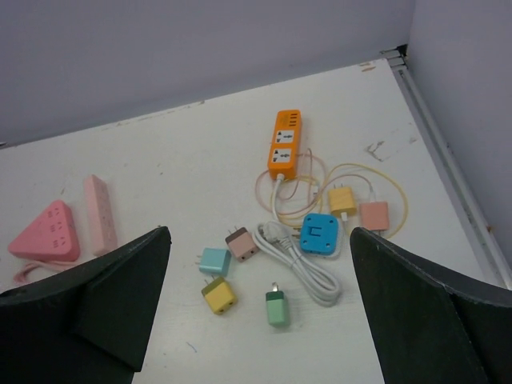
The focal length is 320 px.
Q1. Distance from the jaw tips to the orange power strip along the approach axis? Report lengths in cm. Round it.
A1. Roughly 35 centimetres

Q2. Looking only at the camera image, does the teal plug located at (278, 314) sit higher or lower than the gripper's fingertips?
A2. Lower

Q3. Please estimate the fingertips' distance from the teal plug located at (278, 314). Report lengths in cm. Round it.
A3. Roughly 33 centimetres

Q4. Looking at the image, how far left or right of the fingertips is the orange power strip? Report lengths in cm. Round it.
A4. 4 centimetres to the right

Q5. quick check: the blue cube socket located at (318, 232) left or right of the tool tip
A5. Right

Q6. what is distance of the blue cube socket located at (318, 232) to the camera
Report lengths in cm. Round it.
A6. Roughly 50 centimetres

